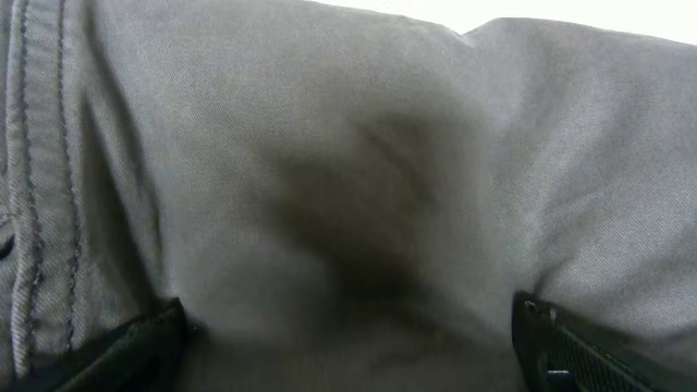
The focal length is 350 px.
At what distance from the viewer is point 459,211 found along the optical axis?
10.6 cm

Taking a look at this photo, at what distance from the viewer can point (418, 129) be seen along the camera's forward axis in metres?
0.11

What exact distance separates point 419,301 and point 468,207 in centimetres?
3.1

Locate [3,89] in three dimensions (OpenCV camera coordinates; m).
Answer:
(-0.093, -0.029, 0.094)

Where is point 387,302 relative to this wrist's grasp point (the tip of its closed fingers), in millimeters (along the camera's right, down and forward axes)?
(11, -4, 5)

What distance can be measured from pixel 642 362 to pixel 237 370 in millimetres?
88

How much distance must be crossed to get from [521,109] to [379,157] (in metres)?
0.05

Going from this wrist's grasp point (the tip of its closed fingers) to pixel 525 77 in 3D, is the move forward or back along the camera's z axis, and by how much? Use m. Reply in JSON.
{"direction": "forward", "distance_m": 0.018}

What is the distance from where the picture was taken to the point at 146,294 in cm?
9.5

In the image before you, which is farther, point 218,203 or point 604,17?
point 604,17

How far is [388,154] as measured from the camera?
4.17 inches

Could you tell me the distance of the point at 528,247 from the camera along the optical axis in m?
0.10

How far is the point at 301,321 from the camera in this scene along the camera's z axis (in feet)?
0.32

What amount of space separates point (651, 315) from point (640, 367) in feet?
0.16

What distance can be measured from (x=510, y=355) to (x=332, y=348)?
5.0 centimetres

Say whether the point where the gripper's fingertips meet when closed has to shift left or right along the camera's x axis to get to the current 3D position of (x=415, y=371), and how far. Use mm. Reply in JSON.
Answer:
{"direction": "right", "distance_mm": 18}

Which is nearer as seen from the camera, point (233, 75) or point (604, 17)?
point (233, 75)

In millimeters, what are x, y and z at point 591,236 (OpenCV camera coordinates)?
(70, 12, 102)

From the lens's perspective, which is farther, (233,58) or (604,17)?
(604,17)

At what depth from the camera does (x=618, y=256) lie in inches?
3.92

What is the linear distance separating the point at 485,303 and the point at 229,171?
8.2 centimetres

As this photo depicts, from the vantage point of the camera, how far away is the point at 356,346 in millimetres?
96

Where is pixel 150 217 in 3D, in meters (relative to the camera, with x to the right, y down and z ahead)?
(-0.056, 0.006, 0.099)

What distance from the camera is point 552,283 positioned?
10.0cm

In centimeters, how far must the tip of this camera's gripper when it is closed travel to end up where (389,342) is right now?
1.3
